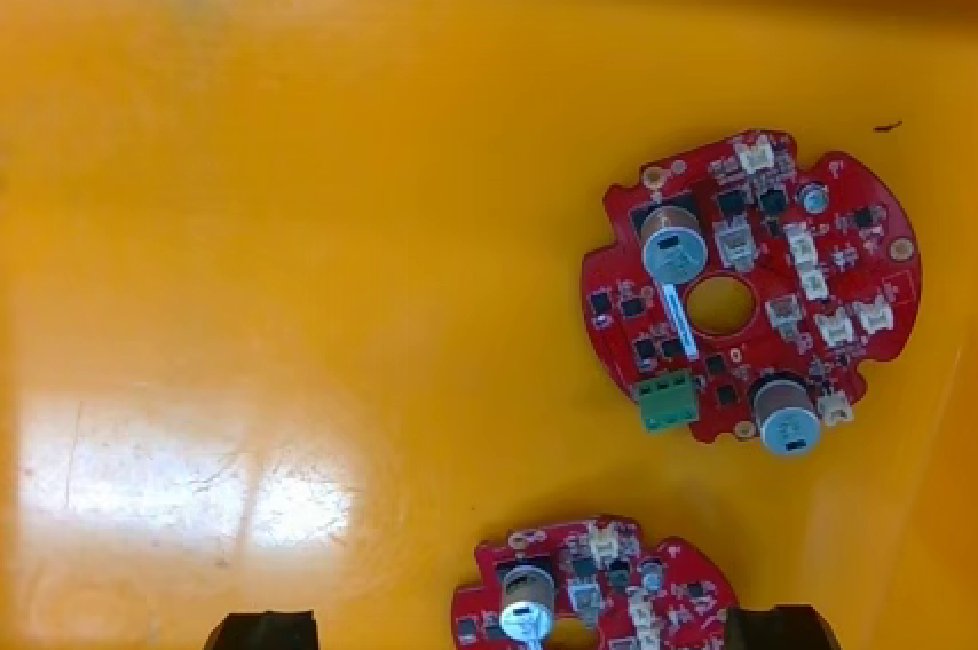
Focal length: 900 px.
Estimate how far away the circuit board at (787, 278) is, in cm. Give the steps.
Real size ~ 9.0 cm
Endpoints: (585, 308), (919, 259)
Size in the image = sqrt((919 - 585)**2 + (308 - 259)**2) = 338 px
Depth = focal length * real size / size in the image = 900 * 9.0 / 338 = 24.0 cm
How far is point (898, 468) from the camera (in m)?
0.283
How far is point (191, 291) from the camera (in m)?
0.242
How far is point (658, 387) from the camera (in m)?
0.254
